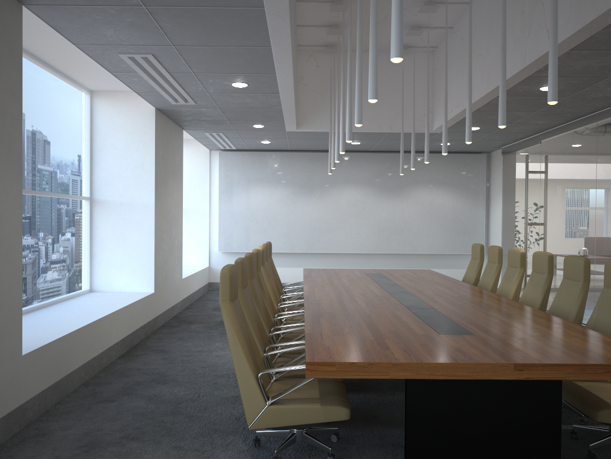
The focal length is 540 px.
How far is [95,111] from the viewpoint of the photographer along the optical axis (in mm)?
8425

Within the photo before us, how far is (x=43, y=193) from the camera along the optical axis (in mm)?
6890

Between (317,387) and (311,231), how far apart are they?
9188mm

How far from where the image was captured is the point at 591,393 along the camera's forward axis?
407 centimetres

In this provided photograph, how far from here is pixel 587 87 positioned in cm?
694

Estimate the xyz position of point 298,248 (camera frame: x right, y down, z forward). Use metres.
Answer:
(-0.16, 0.46, 13.27)

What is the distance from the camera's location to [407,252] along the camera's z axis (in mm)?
13290

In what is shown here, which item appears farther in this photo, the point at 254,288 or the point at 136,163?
the point at 136,163

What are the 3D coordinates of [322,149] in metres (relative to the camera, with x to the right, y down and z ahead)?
(0.41, -1.95, 13.09)

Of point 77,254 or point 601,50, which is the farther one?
point 77,254

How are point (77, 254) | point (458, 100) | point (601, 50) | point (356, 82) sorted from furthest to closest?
point (458, 100) → point (77, 254) → point (601, 50) → point (356, 82)

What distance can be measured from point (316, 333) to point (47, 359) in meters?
2.63

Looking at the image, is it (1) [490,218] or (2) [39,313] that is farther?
(1) [490,218]

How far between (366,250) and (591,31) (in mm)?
8790

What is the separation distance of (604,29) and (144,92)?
5556 mm

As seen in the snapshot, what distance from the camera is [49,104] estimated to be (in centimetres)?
711

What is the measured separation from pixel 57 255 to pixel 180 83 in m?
2.90

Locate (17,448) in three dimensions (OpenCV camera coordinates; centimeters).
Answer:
(-219, 166, 408)

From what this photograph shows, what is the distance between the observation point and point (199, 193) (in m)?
13.4

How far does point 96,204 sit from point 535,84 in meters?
6.57

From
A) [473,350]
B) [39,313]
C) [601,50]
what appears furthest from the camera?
[39,313]

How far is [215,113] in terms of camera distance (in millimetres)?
8802

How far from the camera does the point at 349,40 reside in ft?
19.5
